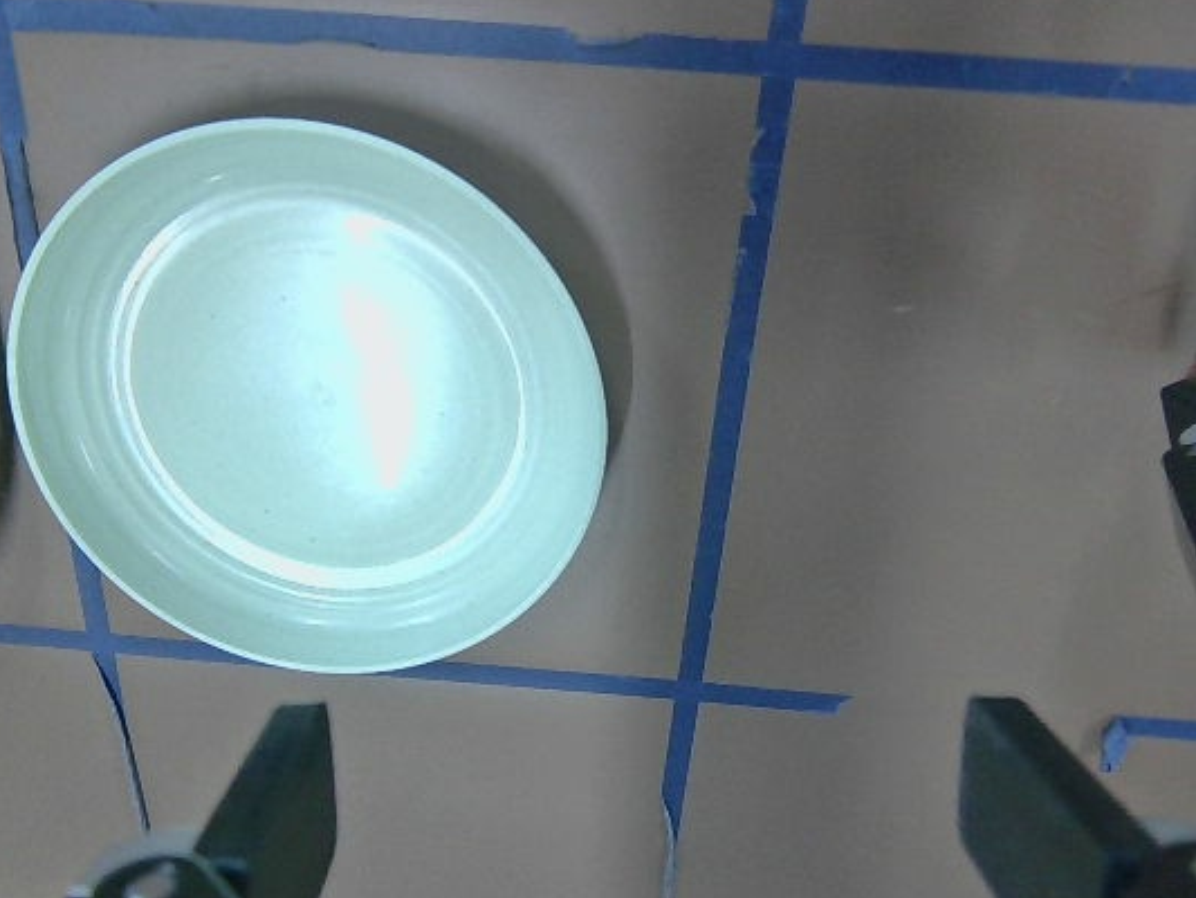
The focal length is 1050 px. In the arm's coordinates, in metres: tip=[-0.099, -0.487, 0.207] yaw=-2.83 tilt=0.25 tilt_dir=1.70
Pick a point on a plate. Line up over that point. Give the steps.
Plate: at (306, 382)
Where the gripper would land: (646, 312)
Gap right in the picture ~ -0.115 m
Gap up in the picture ~ -0.023 m
Picture right, in the arm's axes = (cos(yaw), sin(yaw)) = (cos(-2.83), sin(-2.83)) = (-0.952, -0.307)
Picture up, in the arm's axes = (-sin(yaw), cos(yaw)) = (0.307, -0.952)
Move = gap right * picture right + gap up * picture up = -0.115 * (-0.952, -0.307) + (-0.023) * (0.307, -0.952) = (0.102, 0.057) m
New position = tip + move = (-0.099, -0.487) + (0.102, 0.057) = (0.003, -0.430) m
Distance to move = sqrt(0.102**2 + 0.057**2) = 0.117 m
Lined up already (within 0.02 m)? 0.117 >= 0.02, so no
